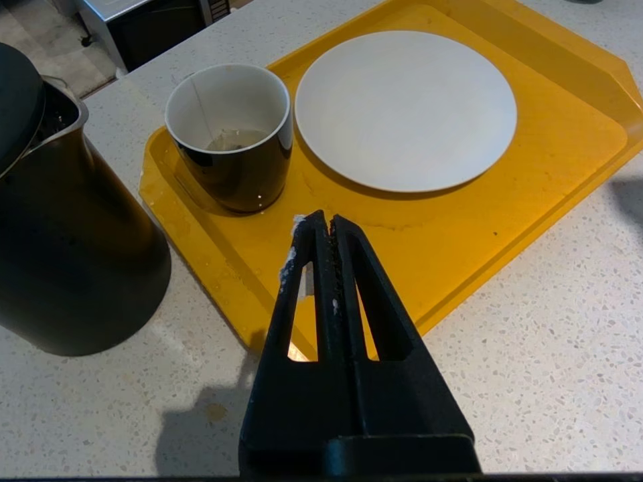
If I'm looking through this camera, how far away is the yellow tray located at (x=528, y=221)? 38 centimetres
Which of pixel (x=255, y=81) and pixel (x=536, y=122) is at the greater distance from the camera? pixel (x=536, y=122)
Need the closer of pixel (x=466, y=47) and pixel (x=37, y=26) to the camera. pixel (x=466, y=47)
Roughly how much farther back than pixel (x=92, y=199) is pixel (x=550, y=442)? 5 centimetres
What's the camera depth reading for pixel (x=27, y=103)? 20 centimetres
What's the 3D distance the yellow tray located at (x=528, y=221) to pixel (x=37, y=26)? 214 centimetres
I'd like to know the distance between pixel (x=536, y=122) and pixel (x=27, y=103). 42 centimetres
